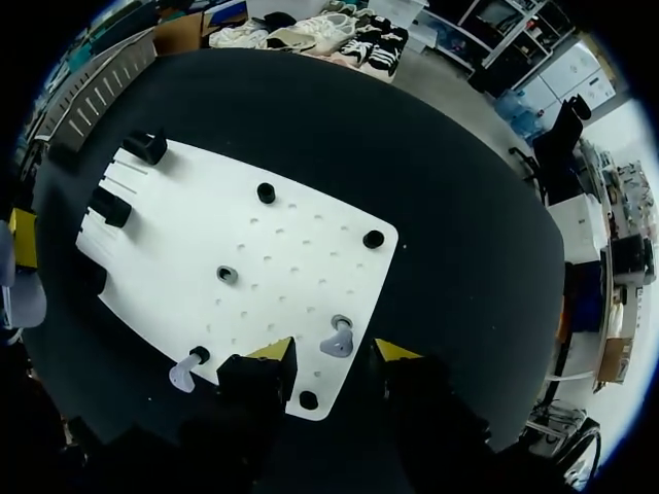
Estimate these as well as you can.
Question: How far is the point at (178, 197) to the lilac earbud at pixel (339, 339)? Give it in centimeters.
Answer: It comes to 15 centimeters.

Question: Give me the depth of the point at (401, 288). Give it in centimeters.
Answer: Approximately 16 centimeters.

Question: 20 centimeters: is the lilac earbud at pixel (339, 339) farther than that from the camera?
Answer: no

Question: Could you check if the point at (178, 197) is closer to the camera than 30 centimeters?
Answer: yes

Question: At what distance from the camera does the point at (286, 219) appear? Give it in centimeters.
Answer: 14 centimeters.

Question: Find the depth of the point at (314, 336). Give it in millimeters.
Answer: About 137 millimeters from the camera.

